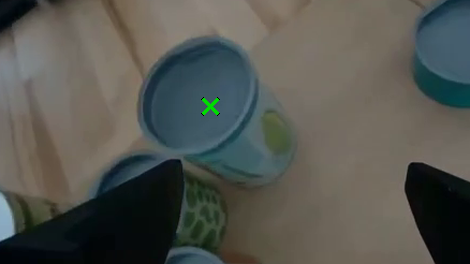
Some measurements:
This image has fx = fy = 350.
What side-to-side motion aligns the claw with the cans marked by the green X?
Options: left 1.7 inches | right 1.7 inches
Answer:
left 1.7 inches
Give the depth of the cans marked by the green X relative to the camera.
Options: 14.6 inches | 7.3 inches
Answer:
7.3 inches
